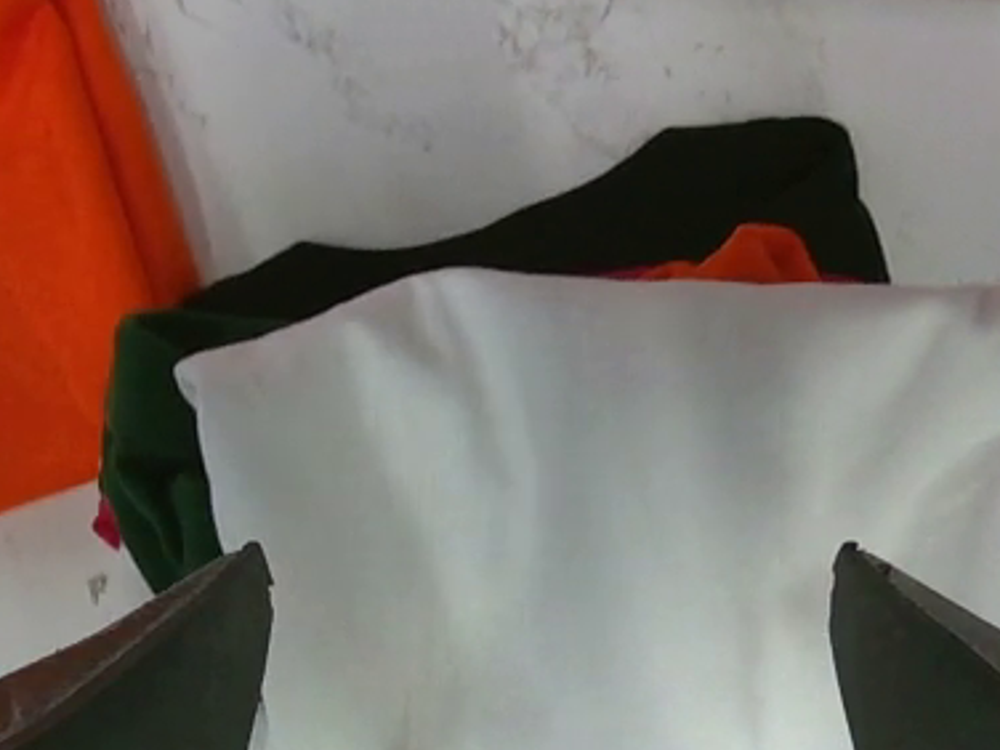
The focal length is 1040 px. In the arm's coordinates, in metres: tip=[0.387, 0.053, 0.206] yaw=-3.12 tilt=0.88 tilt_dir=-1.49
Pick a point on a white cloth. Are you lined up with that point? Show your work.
White cloth: pixel (551, 511)
Going straight down, the gripper lands at: (581, 530)
Offset right in the picture ≈ -0.007 m
Offset up in the picture ≈ 0.004 m
Picture right, in the arm's axes = (cos(yaw), sin(yaw)) = (cos(-3.12), sin(-3.12)) = (-1.000, -0.022)
Picture up, in the arm's axes = (-sin(yaw), cos(yaw)) = (0.022, -1.000)
Move = offset right × picture right + offset up × picture up = -0.007 × (-1.000, -0.022) + 0.004 × (0.022, -1.000) = (0.007, -0.004) m
Goal = tip + move = (0.387, 0.053) + (0.007, -0.004) = (0.394, 0.049) m
Length of the move = √(0.007² + (-0.004)²) = 0.008 m
Lined up (within 0.02 m)? 0.008 < 0.02, so yes
